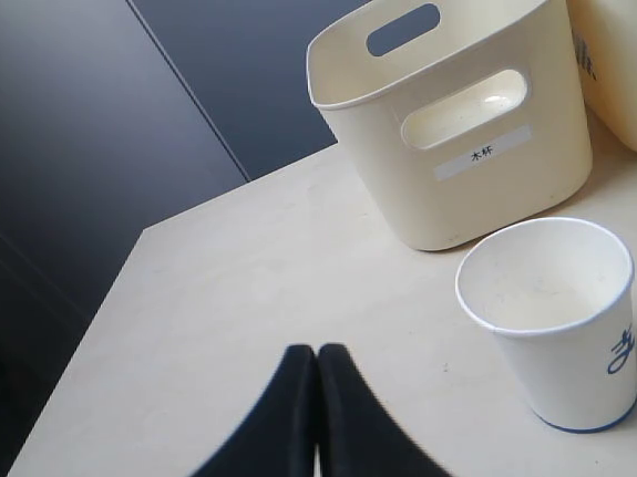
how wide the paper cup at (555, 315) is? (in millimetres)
roughly 69 millimetres
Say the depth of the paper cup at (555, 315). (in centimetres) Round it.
roughly 30 centimetres
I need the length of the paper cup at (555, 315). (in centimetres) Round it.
roughly 11 centimetres
